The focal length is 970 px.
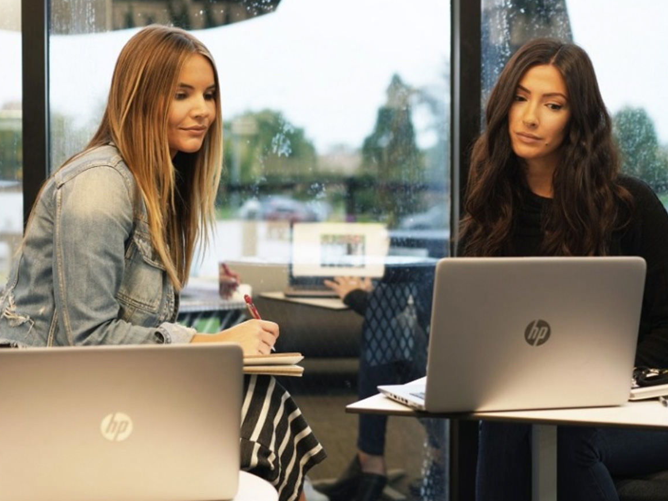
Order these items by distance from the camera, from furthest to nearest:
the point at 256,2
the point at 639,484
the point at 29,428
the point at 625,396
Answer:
the point at 256,2
the point at 639,484
the point at 625,396
the point at 29,428

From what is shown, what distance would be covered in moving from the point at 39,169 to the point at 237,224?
1.89 feet

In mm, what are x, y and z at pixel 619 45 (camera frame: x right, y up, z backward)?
(830, 596, -2811)

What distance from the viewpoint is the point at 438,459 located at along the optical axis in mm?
2892

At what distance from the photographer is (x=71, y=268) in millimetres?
1760

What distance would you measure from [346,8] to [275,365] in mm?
1455

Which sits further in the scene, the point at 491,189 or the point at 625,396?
the point at 491,189

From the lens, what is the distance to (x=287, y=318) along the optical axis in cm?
285

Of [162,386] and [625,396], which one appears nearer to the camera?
[162,386]

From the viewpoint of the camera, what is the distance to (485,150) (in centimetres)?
247

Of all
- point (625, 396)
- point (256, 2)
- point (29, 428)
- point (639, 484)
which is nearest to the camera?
point (29, 428)

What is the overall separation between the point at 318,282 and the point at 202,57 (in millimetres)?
974

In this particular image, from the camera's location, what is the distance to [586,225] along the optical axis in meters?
2.33

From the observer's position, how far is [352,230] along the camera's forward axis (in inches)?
112

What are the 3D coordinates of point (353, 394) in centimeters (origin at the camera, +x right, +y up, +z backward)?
(6, -43, -287)

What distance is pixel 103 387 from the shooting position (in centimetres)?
128

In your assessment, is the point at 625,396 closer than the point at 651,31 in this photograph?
Yes

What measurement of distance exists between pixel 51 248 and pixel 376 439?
1344 millimetres

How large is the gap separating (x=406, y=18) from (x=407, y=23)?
0.05 feet

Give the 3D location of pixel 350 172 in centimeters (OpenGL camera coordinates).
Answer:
(5, 23, -284)

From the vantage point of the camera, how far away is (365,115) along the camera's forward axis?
2.83 meters

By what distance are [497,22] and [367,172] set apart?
1.89 feet

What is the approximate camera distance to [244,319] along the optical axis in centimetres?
281
